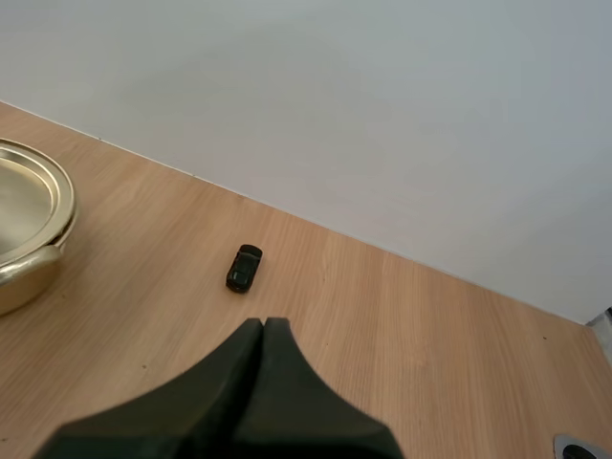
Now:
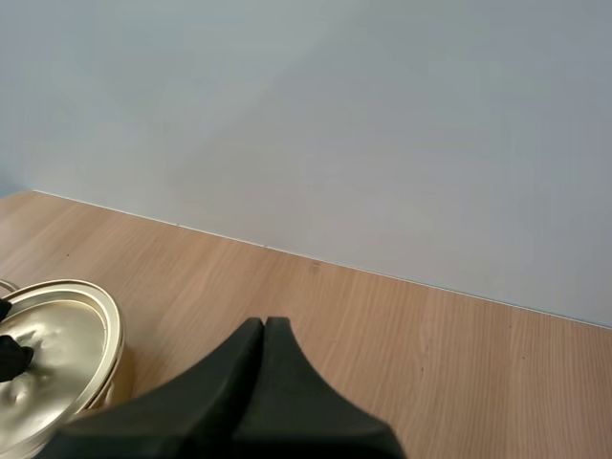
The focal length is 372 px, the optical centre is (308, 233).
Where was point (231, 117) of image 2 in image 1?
[211, 44]
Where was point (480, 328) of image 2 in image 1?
[363, 260]
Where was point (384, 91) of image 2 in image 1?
[345, 60]
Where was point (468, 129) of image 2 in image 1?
[391, 104]
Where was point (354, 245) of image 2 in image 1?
[279, 184]
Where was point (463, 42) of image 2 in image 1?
[404, 43]
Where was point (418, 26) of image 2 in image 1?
[381, 22]
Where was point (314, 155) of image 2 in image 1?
[273, 97]
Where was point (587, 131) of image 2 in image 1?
[456, 123]
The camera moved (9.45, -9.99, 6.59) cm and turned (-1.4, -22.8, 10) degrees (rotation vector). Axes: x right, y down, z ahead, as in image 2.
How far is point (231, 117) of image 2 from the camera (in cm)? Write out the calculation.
Match in image 1: (211, 44)
Lens distortion: small
Corrected for the turn = (211, 44) rotated by (1.4, 22.8, -10) degrees = (329, 47)
Disparity in x = 329 - 231 = 98 px
Pixels from centre = 329 - 308 = 21 px
Depth = (focal length * move right - pixels from centre * move ahead) / disparity = (372 * 9.45 - 21 * 6.59) / 98 = (3515.4 - 138.39) / 98 = 3377.01 / 98 = 34.5 cm
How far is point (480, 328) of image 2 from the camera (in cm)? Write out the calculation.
Match in image 1: (363, 260)
Lens distortion: small
Corrected for the turn = (363, 260) rotated by (1.4, 22.8, -10) degrees = (536, 228)
Disparity in y = 228 - 328 = -100 px
Pixels from centre = 228 - 233 = -5 px
Depth = (focal length * move down - pixels from centre * move ahead) / disparity = (372 * (-9.99) - (-5) * 6.59) / (-100) = (-3716.28 - (-32.95)) / (-100) = -3683.33 / (-100) = 36.8 cm
